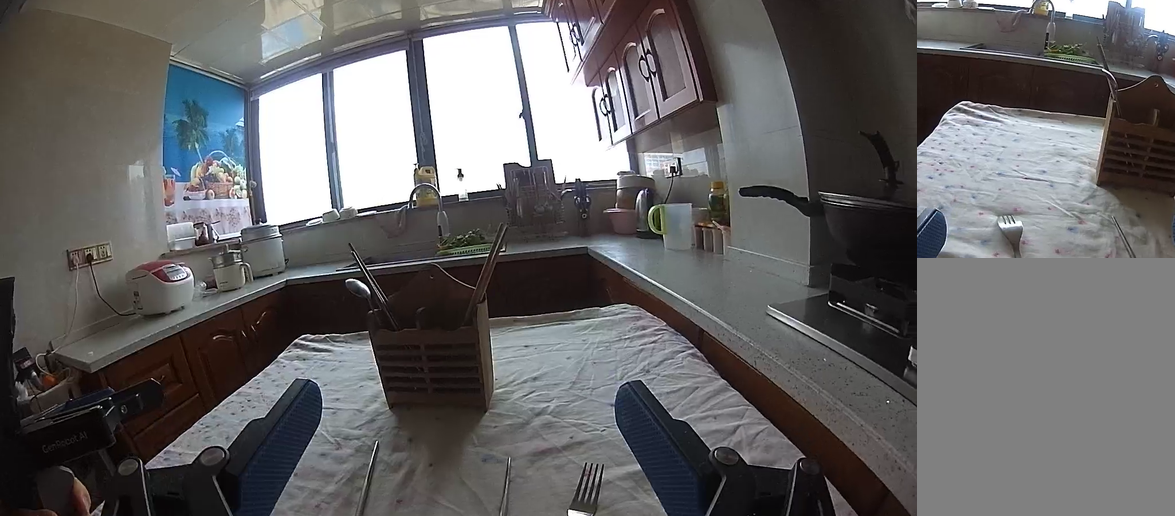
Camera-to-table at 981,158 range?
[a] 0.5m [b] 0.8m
a
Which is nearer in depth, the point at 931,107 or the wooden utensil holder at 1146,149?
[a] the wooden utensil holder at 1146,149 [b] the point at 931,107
a
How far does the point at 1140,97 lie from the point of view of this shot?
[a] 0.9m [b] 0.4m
b
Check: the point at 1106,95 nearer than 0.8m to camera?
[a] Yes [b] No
b
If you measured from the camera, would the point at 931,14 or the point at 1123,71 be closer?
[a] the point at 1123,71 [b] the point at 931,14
a
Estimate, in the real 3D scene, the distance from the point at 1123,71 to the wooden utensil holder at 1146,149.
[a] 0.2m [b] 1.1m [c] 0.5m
b
